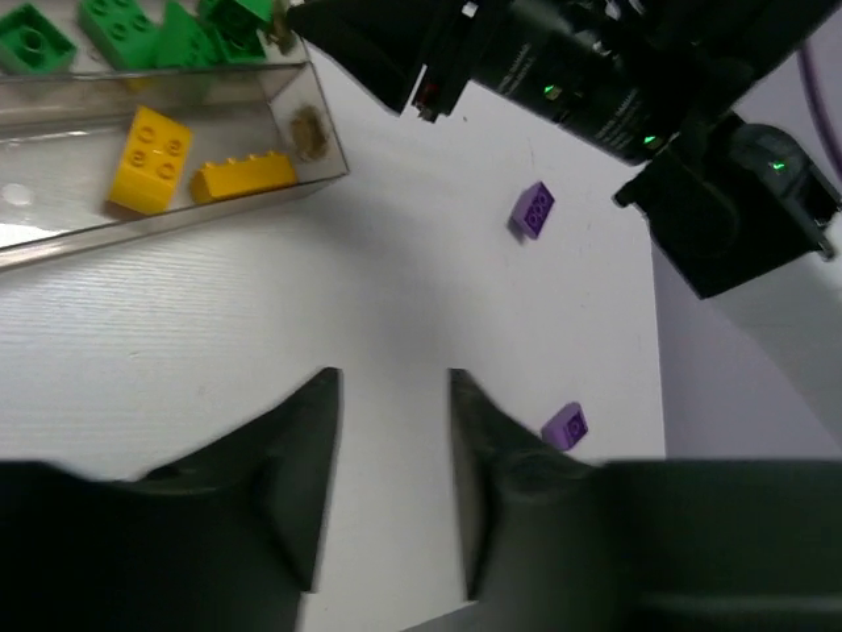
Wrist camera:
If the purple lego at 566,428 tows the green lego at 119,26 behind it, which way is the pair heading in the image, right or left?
Right
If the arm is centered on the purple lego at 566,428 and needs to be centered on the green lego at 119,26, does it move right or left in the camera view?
Left
